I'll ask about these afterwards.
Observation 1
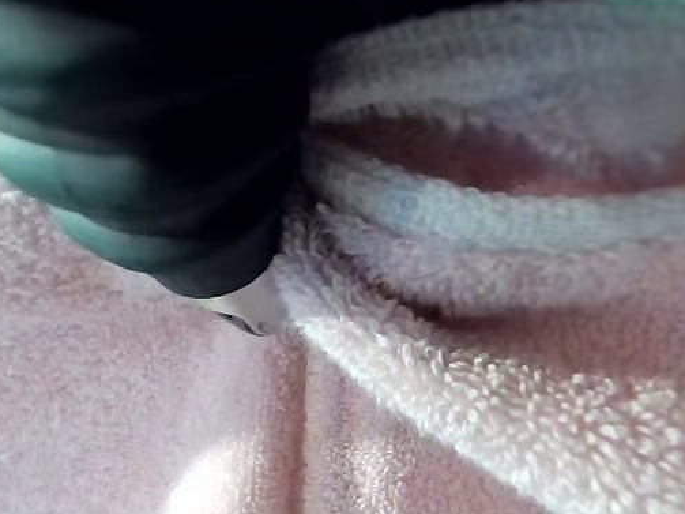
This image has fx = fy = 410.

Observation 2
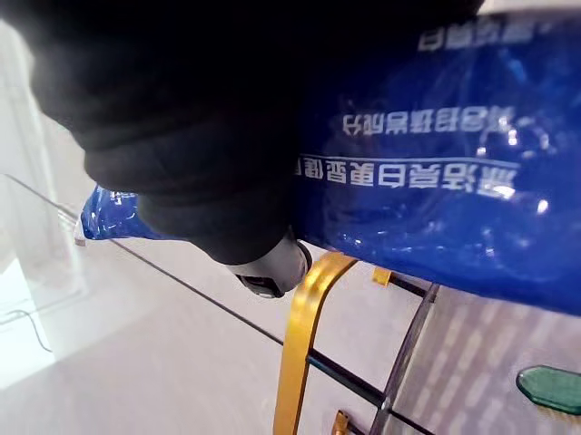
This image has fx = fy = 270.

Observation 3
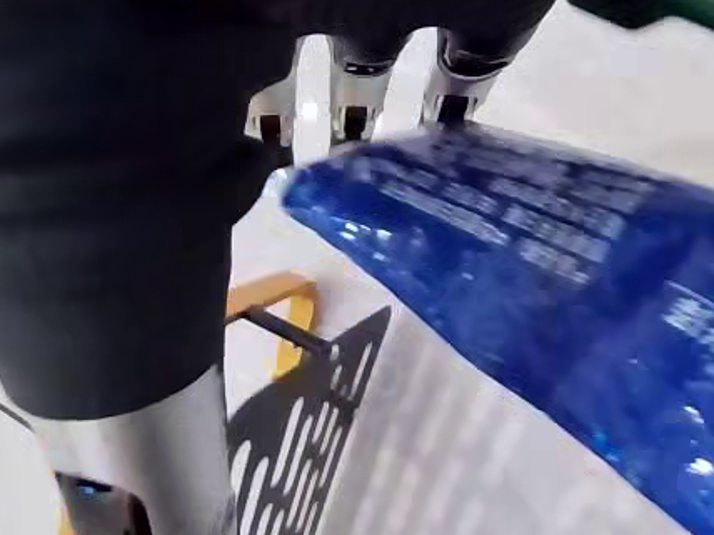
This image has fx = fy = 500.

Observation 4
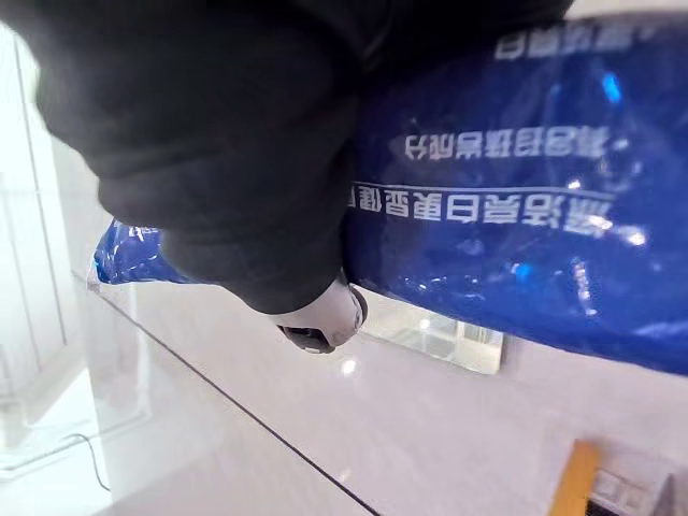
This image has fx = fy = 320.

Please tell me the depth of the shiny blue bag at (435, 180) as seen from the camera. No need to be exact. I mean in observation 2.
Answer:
2 in
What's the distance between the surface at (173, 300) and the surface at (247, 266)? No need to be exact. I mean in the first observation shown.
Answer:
2 in
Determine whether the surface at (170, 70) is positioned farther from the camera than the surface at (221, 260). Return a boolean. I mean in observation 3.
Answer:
false
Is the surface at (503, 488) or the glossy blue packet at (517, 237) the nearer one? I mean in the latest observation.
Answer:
the glossy blue packet at (517, 237)
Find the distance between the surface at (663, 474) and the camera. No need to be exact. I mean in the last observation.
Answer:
7 in
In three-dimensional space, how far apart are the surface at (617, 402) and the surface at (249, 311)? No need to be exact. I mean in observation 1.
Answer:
3 in
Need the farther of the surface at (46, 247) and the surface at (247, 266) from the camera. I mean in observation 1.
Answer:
the surface at (46, 247)
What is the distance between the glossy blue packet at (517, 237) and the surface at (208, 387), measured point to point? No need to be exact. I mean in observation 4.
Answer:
23 in
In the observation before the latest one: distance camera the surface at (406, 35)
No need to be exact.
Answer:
3 in
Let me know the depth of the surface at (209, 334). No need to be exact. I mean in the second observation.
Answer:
15 in
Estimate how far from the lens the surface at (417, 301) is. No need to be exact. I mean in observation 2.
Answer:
8 in
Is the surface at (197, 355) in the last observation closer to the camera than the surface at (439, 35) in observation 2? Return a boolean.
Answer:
false
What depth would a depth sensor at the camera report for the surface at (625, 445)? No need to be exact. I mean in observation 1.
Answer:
3 in
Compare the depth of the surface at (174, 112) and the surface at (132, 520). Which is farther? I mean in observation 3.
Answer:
the surface at (132, 520)
